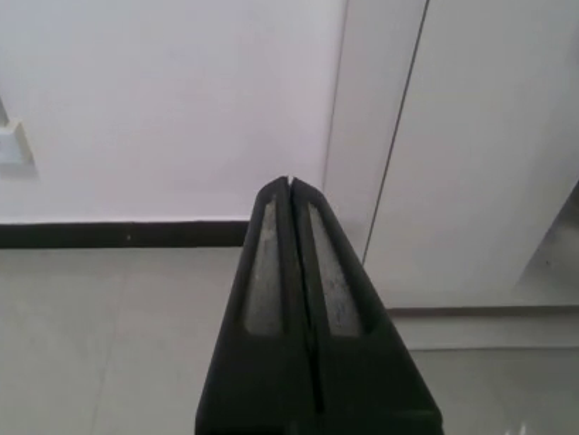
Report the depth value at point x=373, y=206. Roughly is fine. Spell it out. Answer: fifty-three centimetres
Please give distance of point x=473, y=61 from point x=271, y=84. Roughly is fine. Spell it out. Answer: thirty-two centimetres
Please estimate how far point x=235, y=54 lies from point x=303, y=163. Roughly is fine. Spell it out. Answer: twenty-two centimetres
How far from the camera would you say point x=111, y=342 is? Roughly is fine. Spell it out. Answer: seventy-two centimetres
